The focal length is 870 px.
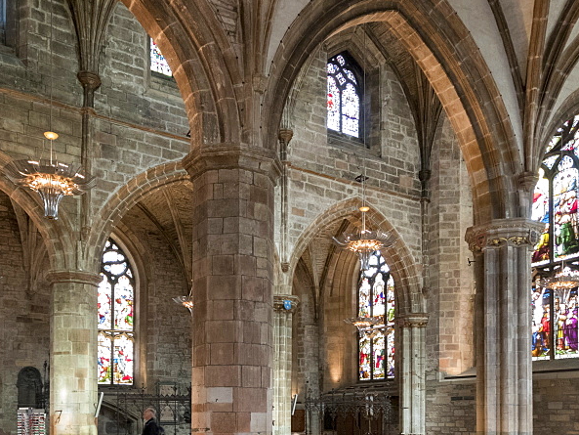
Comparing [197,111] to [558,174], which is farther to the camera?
[558,174]

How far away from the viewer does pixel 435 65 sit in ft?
45.8

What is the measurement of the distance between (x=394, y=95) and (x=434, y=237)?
3979 millimetres

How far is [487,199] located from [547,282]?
17.2 feet

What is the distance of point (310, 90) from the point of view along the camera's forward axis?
21.8 meters

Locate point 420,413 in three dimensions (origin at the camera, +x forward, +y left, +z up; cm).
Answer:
(2272, -341, -510)

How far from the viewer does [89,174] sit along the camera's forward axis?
1663cm

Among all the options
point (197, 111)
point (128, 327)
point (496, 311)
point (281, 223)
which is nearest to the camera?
point (197, 111)

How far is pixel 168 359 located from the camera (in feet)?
80.9

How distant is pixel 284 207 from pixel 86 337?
19.3ft

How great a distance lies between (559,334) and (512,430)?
845 centimetres

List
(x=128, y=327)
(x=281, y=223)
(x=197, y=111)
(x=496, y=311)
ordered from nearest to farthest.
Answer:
(x=197, y=111) → (x=496, y=311) → (x=281, y=223) → (x=128, y=327)

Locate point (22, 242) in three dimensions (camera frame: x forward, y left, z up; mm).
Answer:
(22180, 6852, -652)

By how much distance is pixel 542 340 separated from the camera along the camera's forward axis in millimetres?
21257

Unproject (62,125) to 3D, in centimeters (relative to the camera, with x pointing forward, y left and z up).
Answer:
(1679, 441, 179)

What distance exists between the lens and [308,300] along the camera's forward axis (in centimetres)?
2819

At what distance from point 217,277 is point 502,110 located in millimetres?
6227

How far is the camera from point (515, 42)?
1403cm

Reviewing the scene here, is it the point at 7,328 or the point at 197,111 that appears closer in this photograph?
the point at 197,111

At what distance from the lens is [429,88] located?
2316cm

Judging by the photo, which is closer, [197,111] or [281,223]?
[197,111]

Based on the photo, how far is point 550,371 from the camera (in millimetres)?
19901

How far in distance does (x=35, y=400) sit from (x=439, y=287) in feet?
35.6
